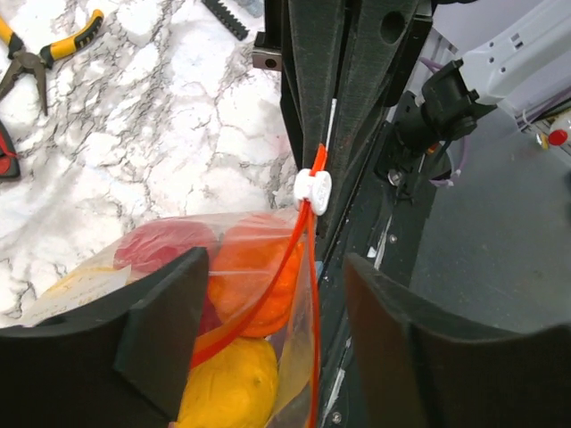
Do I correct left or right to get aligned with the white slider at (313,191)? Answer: Right.
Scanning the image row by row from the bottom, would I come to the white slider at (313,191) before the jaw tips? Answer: No.
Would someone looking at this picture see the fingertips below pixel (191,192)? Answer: Yes.
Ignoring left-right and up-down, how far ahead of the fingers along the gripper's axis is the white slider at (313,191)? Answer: 0.008m.
